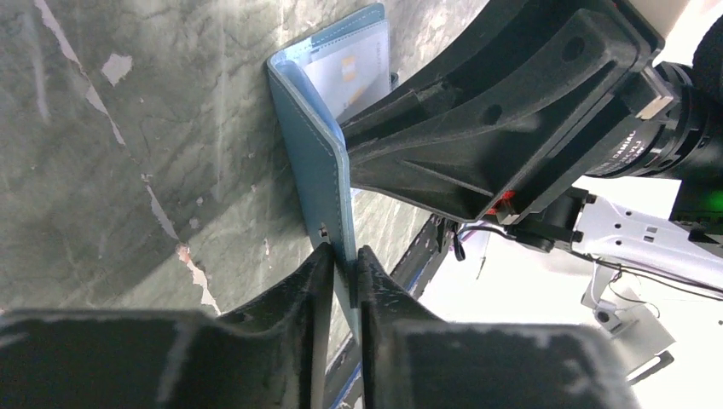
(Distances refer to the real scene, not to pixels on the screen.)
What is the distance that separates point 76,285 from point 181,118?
0.061 metres

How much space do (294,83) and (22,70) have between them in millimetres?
77

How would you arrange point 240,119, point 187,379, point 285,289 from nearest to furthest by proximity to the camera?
point 187,379 → point 285,289 → point 240,119

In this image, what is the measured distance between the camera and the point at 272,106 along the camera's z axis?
0.157 metres

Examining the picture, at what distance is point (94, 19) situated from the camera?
0.094 metres

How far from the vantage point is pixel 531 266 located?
104.2 centimetres

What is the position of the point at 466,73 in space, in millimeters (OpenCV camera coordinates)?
(47, -58, 161)

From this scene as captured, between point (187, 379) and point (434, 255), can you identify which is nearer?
point (187, 379)

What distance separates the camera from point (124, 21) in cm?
10.0

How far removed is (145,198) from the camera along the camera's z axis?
0.397 feet

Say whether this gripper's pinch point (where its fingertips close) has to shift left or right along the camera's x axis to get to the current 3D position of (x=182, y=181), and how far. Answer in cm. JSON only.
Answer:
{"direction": "left", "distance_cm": 5.7}

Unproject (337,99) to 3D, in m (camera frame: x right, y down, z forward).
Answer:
(-0.012, -0.054, 0.186)

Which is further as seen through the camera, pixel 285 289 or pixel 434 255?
pixel 434 255

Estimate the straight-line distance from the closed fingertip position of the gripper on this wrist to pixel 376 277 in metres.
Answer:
0.046

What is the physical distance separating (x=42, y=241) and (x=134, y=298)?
0.038 meters

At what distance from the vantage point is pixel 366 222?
0.905ft

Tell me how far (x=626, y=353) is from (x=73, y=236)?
2.980ft

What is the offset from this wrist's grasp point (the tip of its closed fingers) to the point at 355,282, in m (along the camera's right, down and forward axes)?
(0.004, 0.010, -0.014)

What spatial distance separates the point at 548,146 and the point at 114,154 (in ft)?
0.499

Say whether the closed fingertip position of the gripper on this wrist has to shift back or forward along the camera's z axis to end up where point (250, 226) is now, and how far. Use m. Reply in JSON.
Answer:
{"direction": "forward", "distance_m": 0.019}

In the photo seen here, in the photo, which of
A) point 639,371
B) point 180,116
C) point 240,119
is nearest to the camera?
point 180,116

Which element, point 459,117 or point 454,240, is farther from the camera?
point 454,240

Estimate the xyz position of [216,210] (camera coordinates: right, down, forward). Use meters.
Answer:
(-0.058, 0.002, 0.149)

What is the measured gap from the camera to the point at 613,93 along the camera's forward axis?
0.414 ft

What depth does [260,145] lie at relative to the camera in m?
0.158

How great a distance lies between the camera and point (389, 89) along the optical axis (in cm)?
22.2

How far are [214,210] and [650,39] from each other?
0.165m
